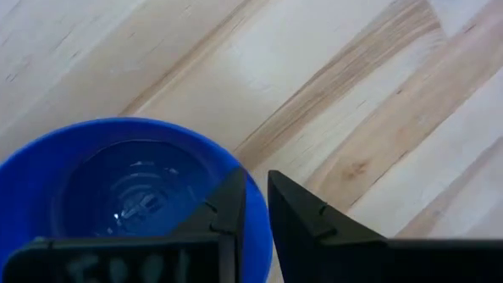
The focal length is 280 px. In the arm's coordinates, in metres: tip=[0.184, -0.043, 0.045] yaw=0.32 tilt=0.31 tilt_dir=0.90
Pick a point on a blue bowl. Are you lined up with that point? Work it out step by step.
Blue bowl: pixel (69, 186)
Going straight down, the gripper lands at: (226, 147)
Error right in the image: about -0.085 m
Error up in the image: about -0.015 m
Image right, in the arm's axes = (cos(yaw), sin(yaw)) = (cos(0.32), sin(0.32)) = (0.949, 0.315)
Image up, in the arm's axes = (-sin(yaw), cos(yaw)) = (-0.315, 0.949)
Move = error right * image right + error up * image up = -0.085 * (0.949, 0.315) + (-0.015) * (-0.315, 0.949) = (-0.076, -0.041) m
Goal = tip + move = (0.184, -0.043) + (-0.076, -0.041) = (0.108, -0.084) m
Length of the move = sqrt((-0.076)^2 + (-0.041)^2) = 0.086 m
Lined up (within 0.02 m)? 0.086 >= 0.02, so no
